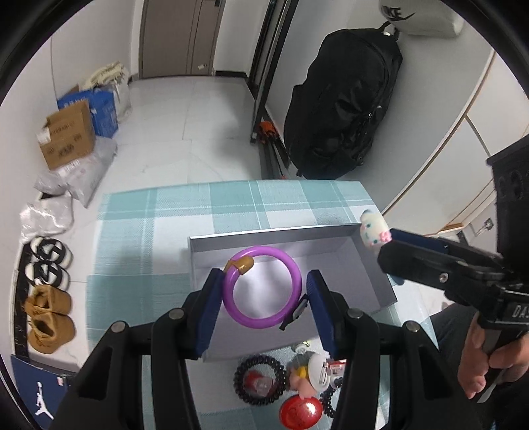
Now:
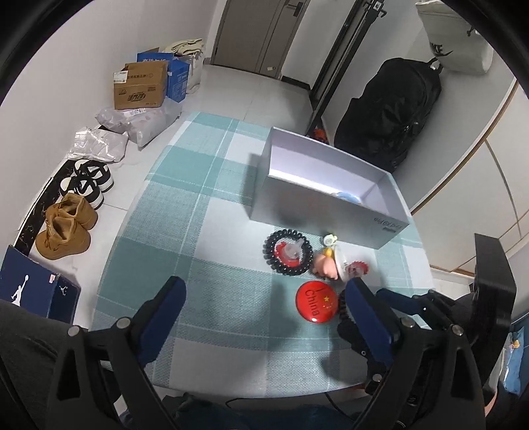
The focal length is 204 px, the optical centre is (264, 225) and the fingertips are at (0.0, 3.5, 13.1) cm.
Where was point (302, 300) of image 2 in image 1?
[286, 419]
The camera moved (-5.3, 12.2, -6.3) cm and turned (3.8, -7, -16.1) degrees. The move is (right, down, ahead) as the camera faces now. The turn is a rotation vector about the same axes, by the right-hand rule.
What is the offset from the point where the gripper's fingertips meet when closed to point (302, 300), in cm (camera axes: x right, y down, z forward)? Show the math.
Same point in image 1: (286, 419)
Lens distortion: too large to triangulate
Estimated depth: about 17.6 cm
Right of the camera: about 3.5 cm
Down from the camera: about 6.9 cm
Offset = (right, down, depth) - fingertips = (3.5, 6.9, 17.6) - (0.0, 3.5, 13.1) = (3.5, 3.4, 4.5) cm
If I closed now, would that point be between the fingertips? no
